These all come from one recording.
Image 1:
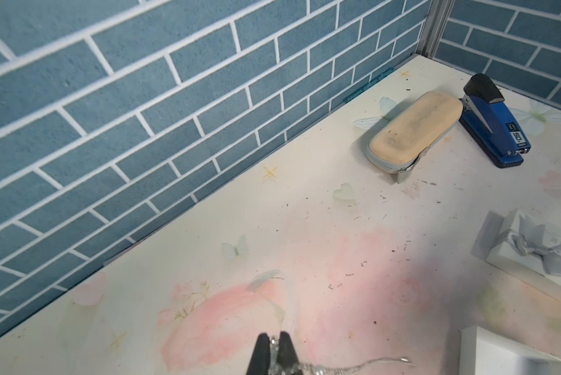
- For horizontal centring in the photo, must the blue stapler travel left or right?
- left
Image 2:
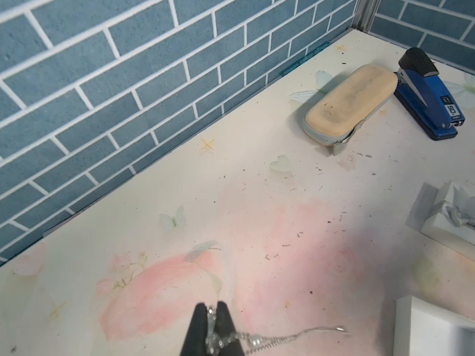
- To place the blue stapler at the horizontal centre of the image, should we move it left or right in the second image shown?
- left
